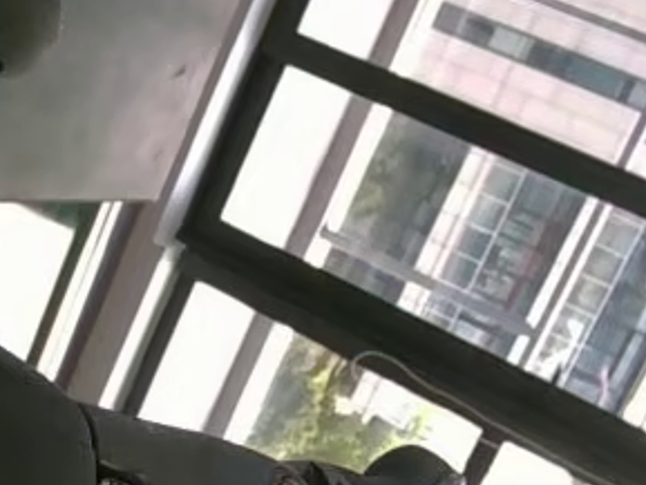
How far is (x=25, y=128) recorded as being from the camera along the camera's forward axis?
537 millimetres

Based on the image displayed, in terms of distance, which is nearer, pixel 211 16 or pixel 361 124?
pixel 211 16

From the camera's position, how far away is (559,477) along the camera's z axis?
94.97 inches

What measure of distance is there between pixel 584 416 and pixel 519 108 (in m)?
0.762

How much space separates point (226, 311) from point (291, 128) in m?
0.528

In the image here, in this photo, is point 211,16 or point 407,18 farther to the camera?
point 407,18

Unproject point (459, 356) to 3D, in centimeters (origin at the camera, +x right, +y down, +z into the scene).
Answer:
(33.3, 28.5, 247.8)

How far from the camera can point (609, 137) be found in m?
2.399

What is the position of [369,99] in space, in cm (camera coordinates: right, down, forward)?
(11.5, -37.4, 255.4)

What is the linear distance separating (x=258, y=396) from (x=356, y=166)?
2.231 feet

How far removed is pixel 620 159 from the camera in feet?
7.845

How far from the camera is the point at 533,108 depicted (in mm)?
2447

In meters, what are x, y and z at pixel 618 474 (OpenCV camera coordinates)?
(0.677, 0.541, 2.342)

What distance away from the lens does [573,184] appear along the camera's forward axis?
7.922 ft

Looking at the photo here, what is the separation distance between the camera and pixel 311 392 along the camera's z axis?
2599 millimetres

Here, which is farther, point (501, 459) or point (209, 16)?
point (501, 459)

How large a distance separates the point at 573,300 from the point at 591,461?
15.03 inches

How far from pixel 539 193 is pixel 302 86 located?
0.673 metres

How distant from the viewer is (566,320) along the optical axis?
2429 millimetres

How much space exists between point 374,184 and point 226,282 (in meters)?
0.479

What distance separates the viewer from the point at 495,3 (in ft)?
8.071
